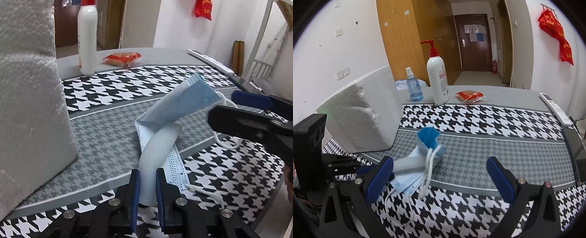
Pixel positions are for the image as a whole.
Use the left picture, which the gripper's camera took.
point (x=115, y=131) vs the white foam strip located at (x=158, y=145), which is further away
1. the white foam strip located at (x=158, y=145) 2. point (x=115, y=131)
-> 2
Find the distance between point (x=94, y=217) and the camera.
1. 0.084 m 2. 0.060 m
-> 2
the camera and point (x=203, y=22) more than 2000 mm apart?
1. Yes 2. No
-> 2
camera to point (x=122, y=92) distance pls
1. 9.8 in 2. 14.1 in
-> 1
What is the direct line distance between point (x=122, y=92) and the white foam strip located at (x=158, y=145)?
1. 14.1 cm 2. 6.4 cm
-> 1
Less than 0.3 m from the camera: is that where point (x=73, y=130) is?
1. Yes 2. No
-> 1
